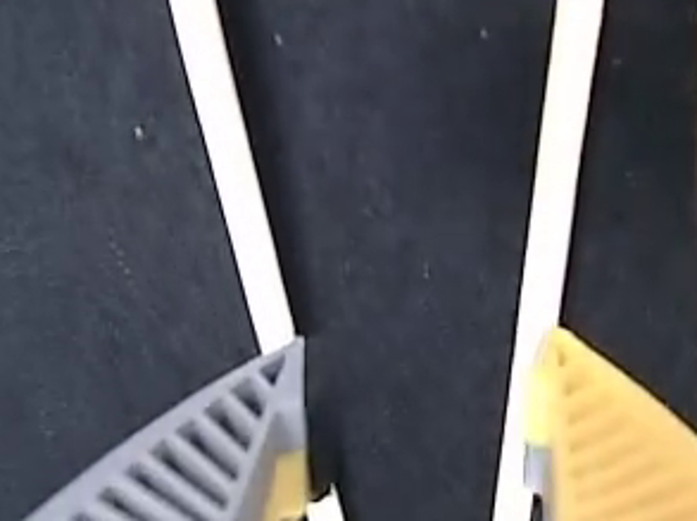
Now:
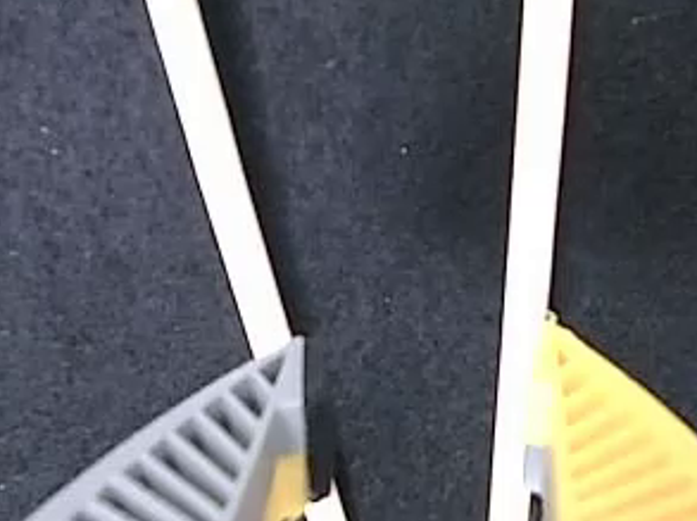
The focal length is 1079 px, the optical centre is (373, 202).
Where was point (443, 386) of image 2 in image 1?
[451, 464]
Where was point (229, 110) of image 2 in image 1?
[274, 229]
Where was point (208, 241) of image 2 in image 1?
[249, 337]
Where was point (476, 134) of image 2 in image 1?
[489, 255]
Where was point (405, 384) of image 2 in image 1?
[417, 461]
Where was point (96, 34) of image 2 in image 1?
[160, 163]
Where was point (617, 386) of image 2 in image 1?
on the gripper
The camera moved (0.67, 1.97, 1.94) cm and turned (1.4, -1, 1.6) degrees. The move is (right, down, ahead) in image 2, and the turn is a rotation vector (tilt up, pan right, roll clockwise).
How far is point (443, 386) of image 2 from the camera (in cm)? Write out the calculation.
Same point in image 1: (451, 464)
Lens distortion: small
Corrected for the turn = (451, 464) rotated by (-1.4, 1, -1.6) degrees = (478, 490)
Shift in y = 490 − 386 = 104 px
Pixels from centre = 490 − 202 = 288 px
Depth = (focal length × move down − pixels from centre × move ahead) / shift = (1079 × 1.97 − 288 × 1.94) / 104 = (2125.63 − 558.72) / 104 = 1566.91 / 104 = 15.1 cm
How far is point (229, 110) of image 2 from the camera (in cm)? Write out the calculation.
Same point in image 1: (274, 229)
Lens distortion: small
Corrected for the turn = (274, 229) rotated by (-1.4, 1, -1.6) degrees = (294, 258)
Shift in y = 258 − 110 = 148 px
Pixels from centre = 258 − 202 = 56 px
Depth = (focal length × move down − pixels from centre × move ahead) / shift = (1079 × 1.97 − 56 × 1.94) / 148 = (2125.63 − 108.64) / 148 = 2016.99 / 148 = 13.6 cm
